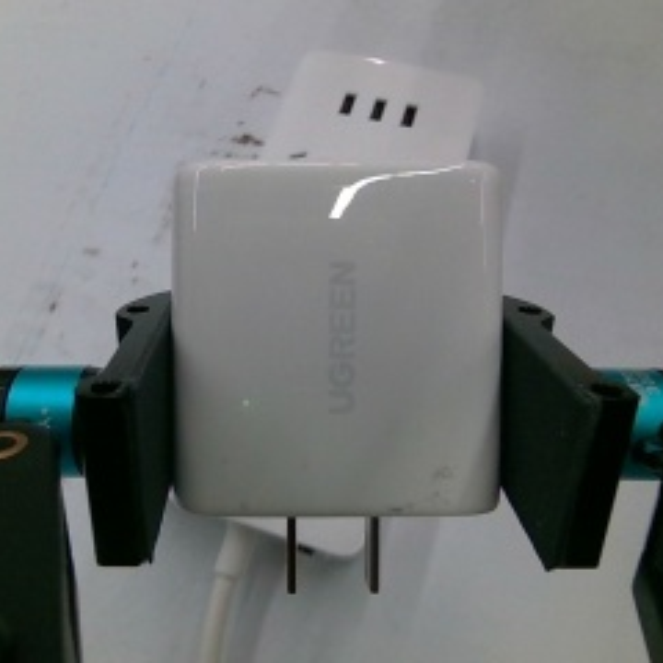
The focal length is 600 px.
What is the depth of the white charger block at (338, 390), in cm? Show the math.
Actual size: about 5.2 cm
Edge pixels: (338, 164), (338, 515)
Apparent size = 515 - 164 = 351 px
Depth = focal length * actual size / apparent size = 600 * 5.2 / 351 = 8.9 cm
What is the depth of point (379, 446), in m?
0.09
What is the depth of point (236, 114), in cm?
31.0
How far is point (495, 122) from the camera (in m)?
0.29
